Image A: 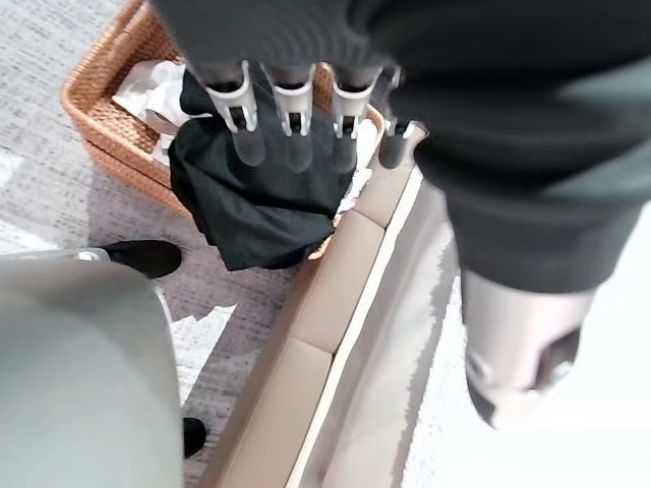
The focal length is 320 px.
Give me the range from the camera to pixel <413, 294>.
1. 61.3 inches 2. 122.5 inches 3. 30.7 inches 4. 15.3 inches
4
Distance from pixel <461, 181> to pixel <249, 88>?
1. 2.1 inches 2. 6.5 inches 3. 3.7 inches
3
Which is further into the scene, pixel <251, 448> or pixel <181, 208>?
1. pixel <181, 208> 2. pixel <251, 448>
1
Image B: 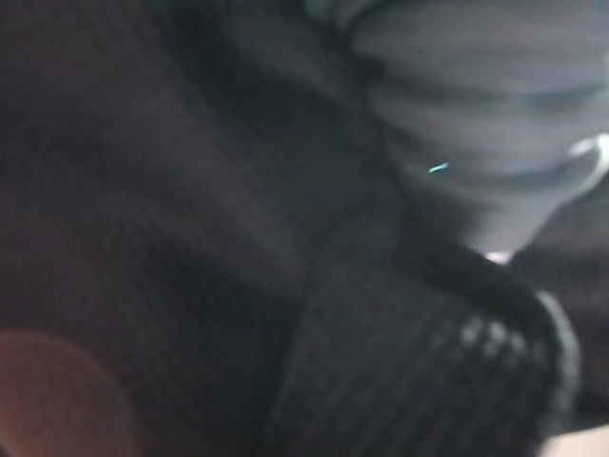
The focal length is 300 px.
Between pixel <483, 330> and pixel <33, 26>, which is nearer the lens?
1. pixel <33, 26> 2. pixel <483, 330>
2
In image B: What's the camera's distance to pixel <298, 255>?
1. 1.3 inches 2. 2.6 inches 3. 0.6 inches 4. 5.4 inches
2
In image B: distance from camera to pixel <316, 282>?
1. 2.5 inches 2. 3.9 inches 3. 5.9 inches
1
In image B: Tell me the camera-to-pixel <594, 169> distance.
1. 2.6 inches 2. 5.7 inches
1
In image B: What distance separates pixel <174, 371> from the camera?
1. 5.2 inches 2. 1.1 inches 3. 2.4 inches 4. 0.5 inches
3
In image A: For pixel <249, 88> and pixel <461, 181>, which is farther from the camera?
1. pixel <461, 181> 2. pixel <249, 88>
2
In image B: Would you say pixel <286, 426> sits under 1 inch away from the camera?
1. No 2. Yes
1
